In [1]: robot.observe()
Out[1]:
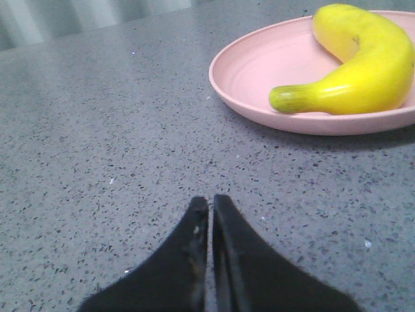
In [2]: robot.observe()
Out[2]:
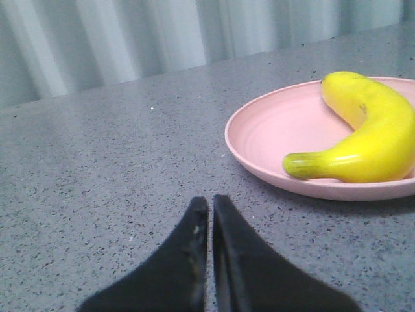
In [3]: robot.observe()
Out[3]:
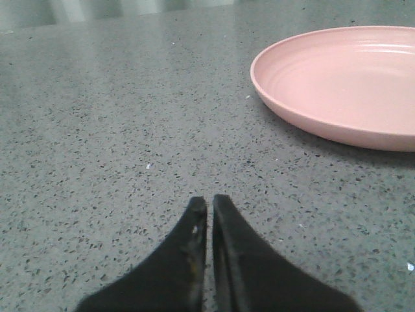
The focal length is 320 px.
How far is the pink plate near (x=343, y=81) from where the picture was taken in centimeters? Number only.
29.7

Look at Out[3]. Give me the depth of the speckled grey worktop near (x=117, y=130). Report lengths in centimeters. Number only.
26.5

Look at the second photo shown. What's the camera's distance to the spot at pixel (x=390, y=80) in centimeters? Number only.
33.0

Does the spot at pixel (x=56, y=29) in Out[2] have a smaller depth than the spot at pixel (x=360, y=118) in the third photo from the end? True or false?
False

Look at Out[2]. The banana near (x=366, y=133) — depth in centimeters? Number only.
21.3

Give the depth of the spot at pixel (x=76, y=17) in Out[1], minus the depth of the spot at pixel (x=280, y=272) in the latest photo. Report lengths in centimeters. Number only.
55.3

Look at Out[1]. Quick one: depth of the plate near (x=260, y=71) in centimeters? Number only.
31.2

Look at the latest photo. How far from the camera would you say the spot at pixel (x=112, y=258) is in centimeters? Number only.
16.0

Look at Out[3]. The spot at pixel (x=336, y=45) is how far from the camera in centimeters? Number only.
33.6

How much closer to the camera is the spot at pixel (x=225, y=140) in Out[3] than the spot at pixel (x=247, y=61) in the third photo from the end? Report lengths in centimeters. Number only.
8.4

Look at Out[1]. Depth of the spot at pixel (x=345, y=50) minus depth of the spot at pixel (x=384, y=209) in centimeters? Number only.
9.6

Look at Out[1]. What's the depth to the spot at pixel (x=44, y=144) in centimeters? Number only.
27.8

